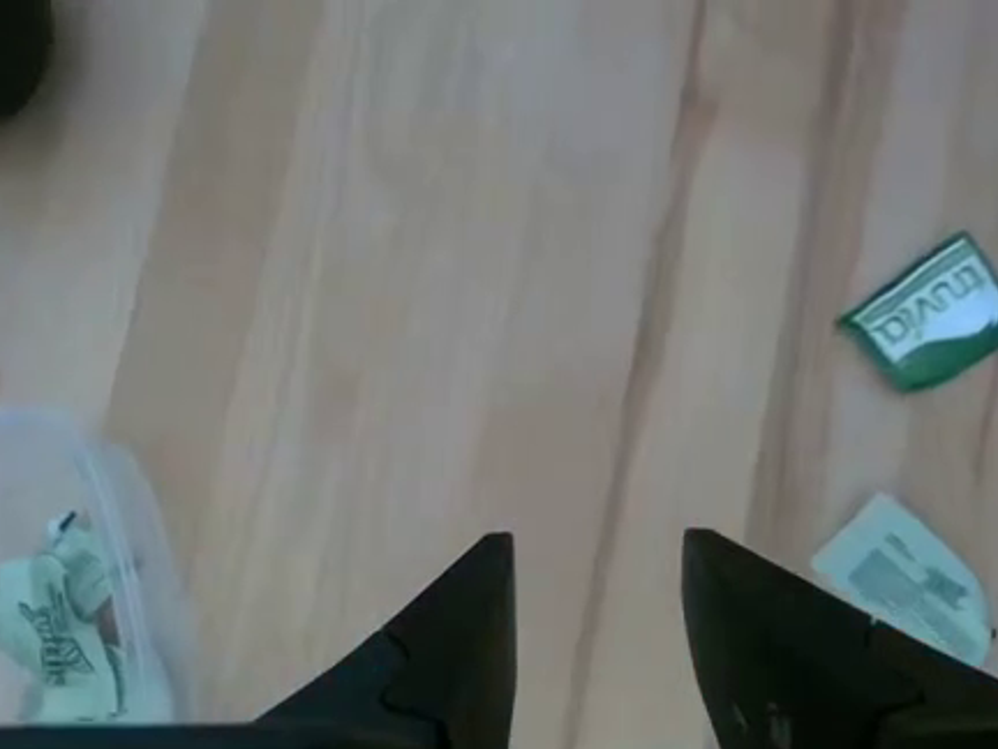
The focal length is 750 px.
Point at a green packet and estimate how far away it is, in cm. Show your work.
Pixel: (934, 313)
Opposite edges: (875, 365), (997, 276)
Size in pixels = √((997 - 875)² + (365 - 276)²) = 151 px
Actual size ≈ 5.0 cm
Depth = focal length · actual size / size in pixels = 750 · 5.0 / 151 = 24.8 cm
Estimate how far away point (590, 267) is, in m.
0.26
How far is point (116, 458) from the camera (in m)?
0.27
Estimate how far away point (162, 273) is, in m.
0.28
